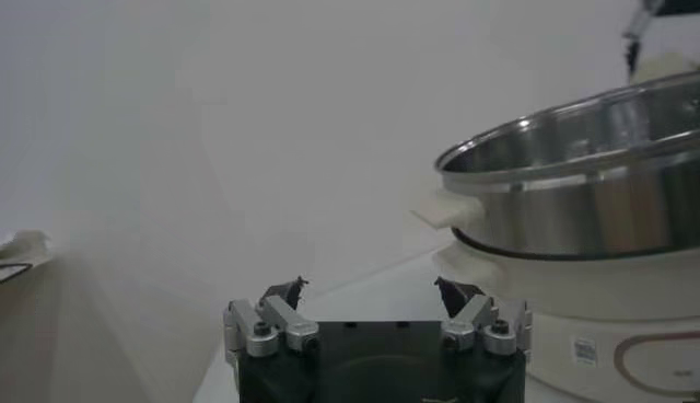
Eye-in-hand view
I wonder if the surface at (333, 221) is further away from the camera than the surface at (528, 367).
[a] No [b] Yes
[b] Yes
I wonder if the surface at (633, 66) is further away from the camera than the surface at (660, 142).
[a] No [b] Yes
[b] Yes
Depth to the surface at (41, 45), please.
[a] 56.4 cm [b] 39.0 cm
[a] 56.4 cm
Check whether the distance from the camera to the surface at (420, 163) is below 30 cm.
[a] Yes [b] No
[b] No
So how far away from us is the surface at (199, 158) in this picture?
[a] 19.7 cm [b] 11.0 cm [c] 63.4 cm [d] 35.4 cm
[c] 63.4 cm
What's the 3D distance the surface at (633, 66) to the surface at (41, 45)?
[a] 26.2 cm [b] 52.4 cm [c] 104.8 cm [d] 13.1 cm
[c] 104.8 cm
